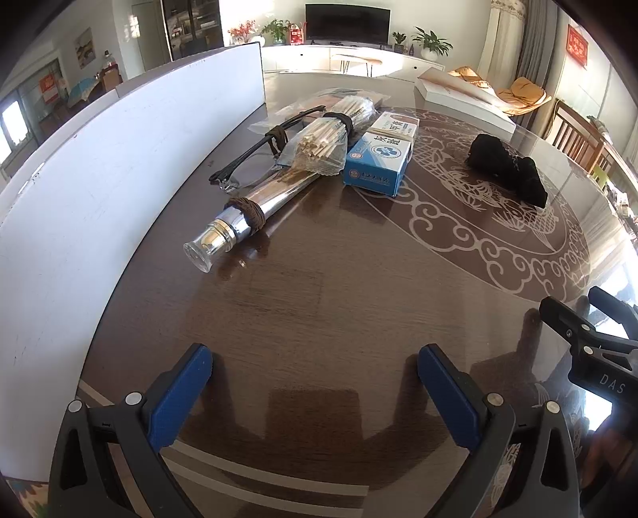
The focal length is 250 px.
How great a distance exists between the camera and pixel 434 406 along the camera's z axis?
100 millimetres

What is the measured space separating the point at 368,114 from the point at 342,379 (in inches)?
9.08

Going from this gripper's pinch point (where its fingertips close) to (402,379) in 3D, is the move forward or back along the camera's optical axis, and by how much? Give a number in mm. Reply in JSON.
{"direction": "back", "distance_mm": 22}

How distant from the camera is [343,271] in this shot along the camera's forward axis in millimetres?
142

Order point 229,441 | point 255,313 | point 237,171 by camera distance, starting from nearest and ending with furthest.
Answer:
point 229,441, point 255,313, point 237,171

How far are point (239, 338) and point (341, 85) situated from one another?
0.470 m

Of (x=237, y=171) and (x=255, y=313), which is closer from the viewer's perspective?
(x=255, y=313)

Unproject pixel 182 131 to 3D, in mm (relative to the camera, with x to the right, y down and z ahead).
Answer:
(-113, -127, 165)

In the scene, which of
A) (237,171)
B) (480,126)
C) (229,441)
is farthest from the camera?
(480,126)

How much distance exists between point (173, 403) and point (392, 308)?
11.5 cm

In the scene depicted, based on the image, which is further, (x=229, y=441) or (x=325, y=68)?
(x=325, y=68)

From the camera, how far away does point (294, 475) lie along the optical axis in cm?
8.6

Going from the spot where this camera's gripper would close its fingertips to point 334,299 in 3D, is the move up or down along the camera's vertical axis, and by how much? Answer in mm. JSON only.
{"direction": "up", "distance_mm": 23}

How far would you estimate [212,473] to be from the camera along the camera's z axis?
84 mm

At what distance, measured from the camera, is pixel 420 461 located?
8.5 cm

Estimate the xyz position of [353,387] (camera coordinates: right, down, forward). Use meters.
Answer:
(0.020, 0.053, 0.108)

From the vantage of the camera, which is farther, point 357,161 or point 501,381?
point 357,161

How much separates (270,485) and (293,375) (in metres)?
0.058

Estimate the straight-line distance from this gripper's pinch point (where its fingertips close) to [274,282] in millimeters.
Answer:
39

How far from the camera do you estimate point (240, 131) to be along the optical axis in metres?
0.243

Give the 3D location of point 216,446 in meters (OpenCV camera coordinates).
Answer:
(-0.046, 0.082, 0.092)

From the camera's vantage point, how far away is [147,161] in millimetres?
139

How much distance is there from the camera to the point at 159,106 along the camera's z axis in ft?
0.414

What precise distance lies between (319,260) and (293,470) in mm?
116

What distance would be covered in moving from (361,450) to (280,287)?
96 millimetres

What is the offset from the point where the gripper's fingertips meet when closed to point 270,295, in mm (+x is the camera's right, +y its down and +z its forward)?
(-23, -25, 4)

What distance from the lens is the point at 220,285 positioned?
138mm
